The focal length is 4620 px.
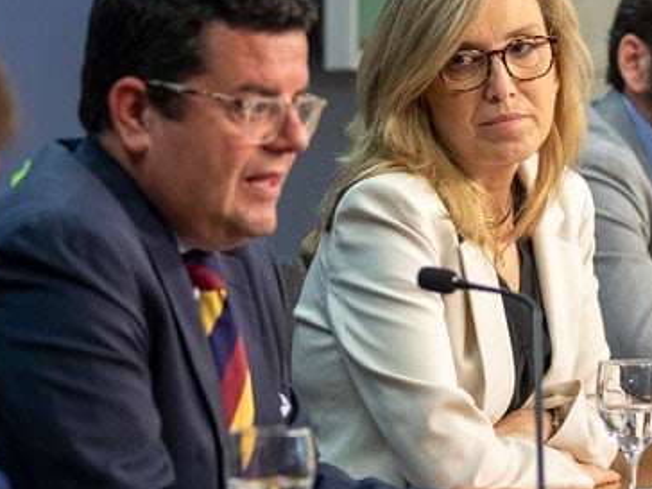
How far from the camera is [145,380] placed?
468 centimetres

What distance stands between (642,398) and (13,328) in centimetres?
106

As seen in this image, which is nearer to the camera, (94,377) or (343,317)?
(94,377)

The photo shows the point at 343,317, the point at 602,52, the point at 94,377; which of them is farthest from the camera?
the point at 602,52

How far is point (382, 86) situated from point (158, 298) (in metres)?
2.19

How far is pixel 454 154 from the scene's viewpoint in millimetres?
6849

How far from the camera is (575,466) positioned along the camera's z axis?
631 centimetres

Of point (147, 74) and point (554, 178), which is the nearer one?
point (147, 74)

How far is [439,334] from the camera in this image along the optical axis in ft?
20.5

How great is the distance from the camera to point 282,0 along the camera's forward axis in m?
4.86

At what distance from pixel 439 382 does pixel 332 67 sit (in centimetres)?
560

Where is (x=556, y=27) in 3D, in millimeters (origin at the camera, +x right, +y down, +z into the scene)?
(351, -330, 7058)

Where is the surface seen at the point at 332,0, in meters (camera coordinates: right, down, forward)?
(0.02, -0.61, 11.56)

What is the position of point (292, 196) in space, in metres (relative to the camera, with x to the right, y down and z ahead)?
(-0.08, -0.12, 11.22)

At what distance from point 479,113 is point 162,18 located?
2.01 metres

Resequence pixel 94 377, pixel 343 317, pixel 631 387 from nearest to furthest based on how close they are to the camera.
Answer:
pixel 94 377
pixel 631 387
pixel 343 317

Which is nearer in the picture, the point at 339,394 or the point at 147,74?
the point at 147,74

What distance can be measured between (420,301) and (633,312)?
163 centimetres

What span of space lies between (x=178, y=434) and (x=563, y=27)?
238 cm

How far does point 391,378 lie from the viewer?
617 centimetres

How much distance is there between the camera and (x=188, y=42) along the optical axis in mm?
4799

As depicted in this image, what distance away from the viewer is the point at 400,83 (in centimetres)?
682

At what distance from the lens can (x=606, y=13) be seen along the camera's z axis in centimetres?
1337
